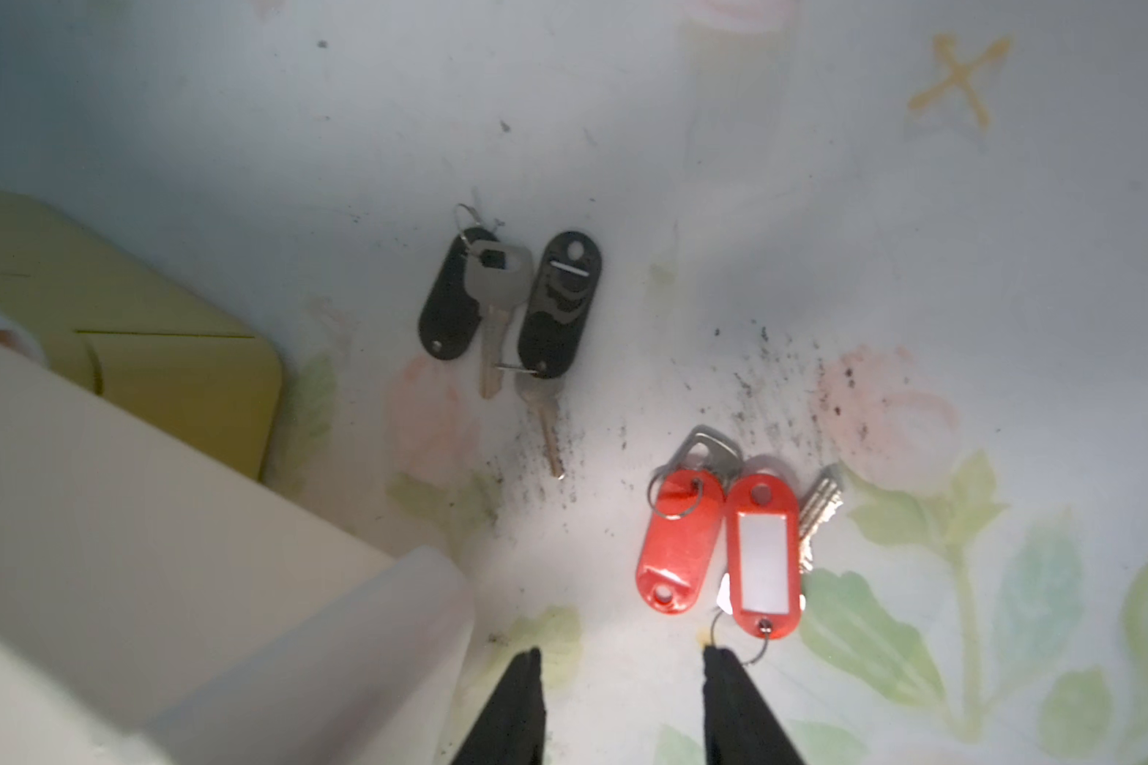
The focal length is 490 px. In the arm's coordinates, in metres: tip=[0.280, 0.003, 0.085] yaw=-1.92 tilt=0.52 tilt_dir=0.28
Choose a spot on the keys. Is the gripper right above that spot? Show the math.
Keys: pixel (764, 561)
Where the gripper would land: (681, 543)
Error right in the image ≈ 0.026 m
Error up in the image ≈ -0.002 m
Image right, in the arm's axes = (cos(yaw), sin(yaw)) = (cos(-1.92), sin(-1.92)) = (-0.342, -0.940)
Image up, in the arm's axes = (-sin(yaw), cos(yaw)) = (0.940, -0.342)
Move = error right × image right + error up × image up = 0.026 × (-0.342, -0.940) + (-0.002) × (0.940, -0.342) = (-0.011, -0.024) m
Target = tip + move = (0.280, 0.003) + (-0.011, -0.024) = (0.269, -0.021) m
Length of the move = √((-0.011)² + (-0.024)²) = 0.026 m
Lined up (within 0.02 m)? 0.026 ≥ 0.02, so no
